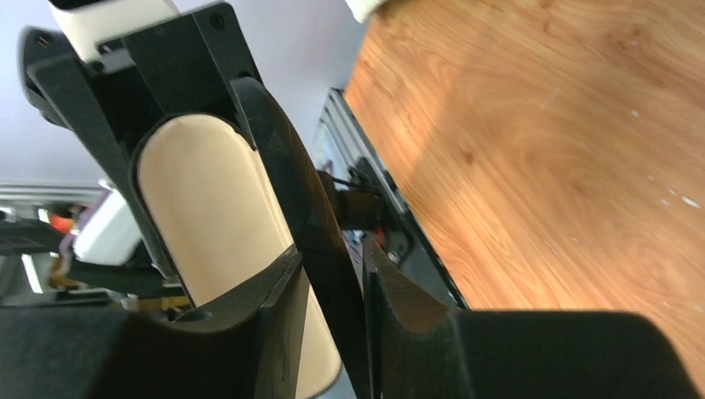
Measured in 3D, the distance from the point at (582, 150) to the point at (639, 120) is 43 mm.
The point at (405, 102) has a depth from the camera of 517 mm.
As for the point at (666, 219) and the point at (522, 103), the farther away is the point at (522, 103).
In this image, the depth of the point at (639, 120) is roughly 256 mm.
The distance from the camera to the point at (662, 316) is 242 mm.
